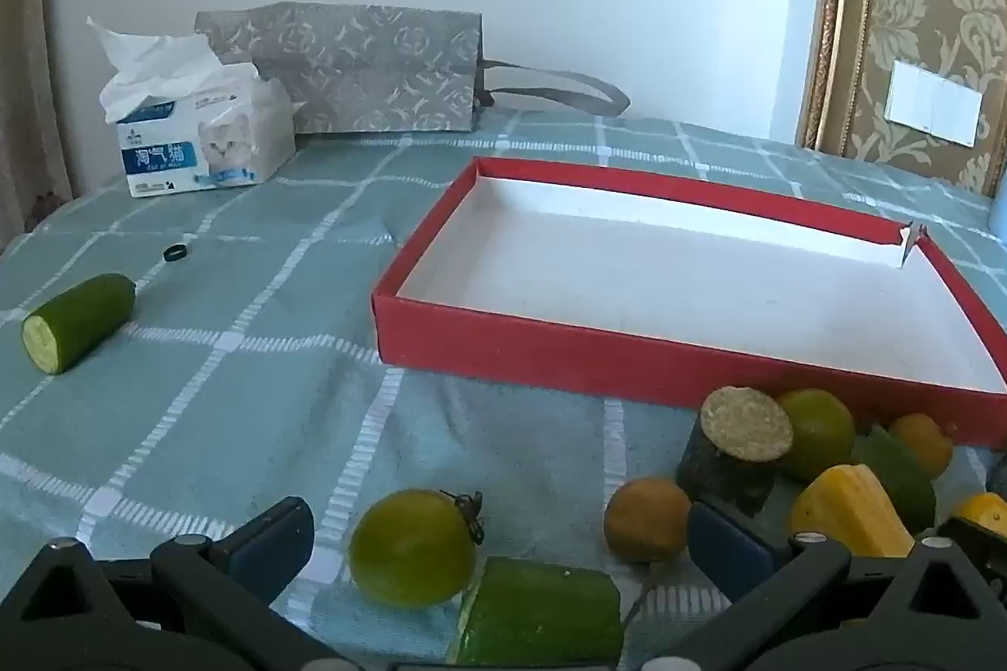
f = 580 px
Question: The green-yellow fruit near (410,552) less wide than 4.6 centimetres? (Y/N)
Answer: Y

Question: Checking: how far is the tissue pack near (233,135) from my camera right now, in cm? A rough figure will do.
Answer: 39 centimetres

